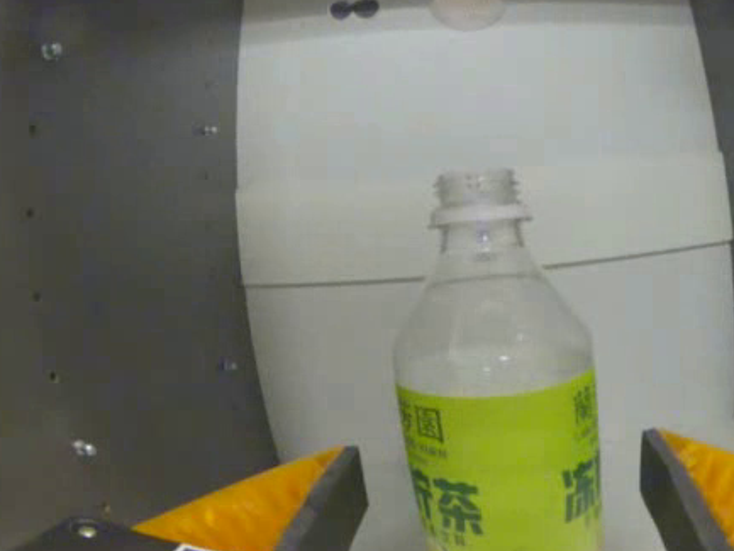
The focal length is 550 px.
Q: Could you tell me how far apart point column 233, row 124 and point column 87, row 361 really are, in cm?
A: 23.9 centimetres or so.
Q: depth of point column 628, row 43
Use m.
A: Its depth is about 0.344 metres.
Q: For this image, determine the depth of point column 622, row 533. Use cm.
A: Estimated at 26.3 centimetres.
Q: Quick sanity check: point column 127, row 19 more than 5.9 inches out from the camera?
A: yes
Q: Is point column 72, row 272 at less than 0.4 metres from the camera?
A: yes
